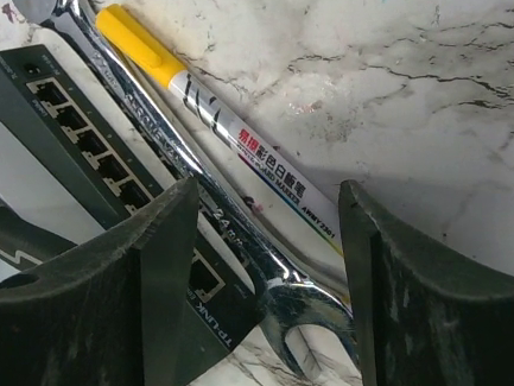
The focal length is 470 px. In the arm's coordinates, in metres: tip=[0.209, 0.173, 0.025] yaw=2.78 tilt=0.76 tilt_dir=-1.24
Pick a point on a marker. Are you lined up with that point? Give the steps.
Marker: pixel (122, 31)
Where the gripper would land, going straight down: (292, 175)
Offset right in the image ≈ -0.066 m
Offset up in the image ≈ 0.048 m
Image right, in the arm's axes = (cos(yaw), sin(yaw)) = (cos(2.78), sin(2.78)) = (-0.935, 0.354)
Image up, in the arm's axes = (-sin(yaw), cos(yaw)) = (-0.354, -0.935)
Move = offset right · image right + offset up · image up = -0.066 · (-0.935, 0.354) + 0.048 · (-0.354, -0.935) = (0.045, -0.068) m
Goal = tip + move = (0.209, 0.173) + (0.045, -0.068) = (0.254, 0.105) m
Distance to move = √(0.045² + (-0.068)²) = 0.082 m
Lined up (within 0.02 m)? 0.082 ≥ 0.02, so no
